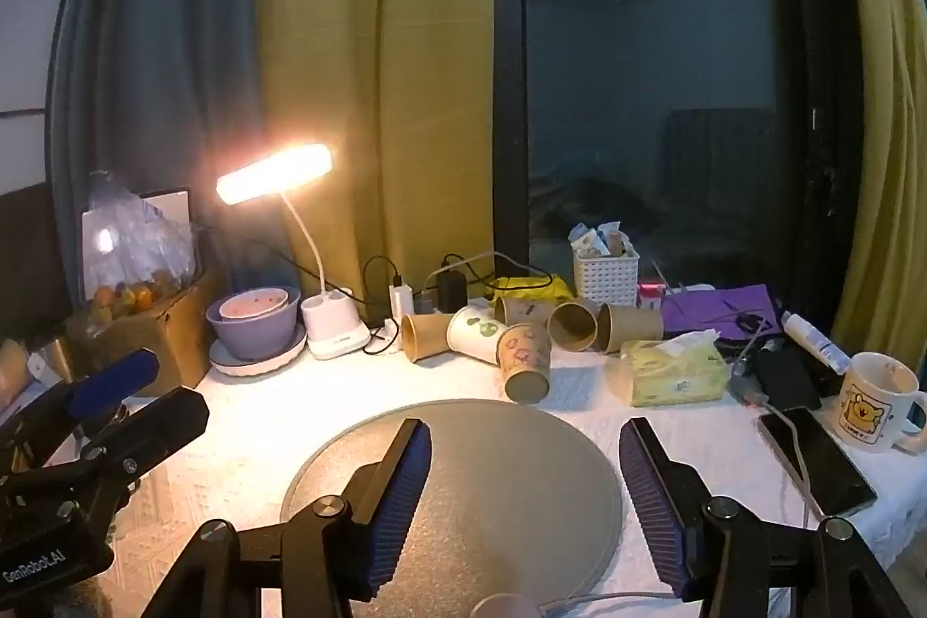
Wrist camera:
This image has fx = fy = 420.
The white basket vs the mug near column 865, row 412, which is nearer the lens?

the mug

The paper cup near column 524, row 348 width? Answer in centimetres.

6 cm

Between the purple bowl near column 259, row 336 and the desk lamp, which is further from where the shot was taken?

the desk lamp

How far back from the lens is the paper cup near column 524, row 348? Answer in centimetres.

49 cm

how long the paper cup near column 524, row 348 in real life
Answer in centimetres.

10 cm

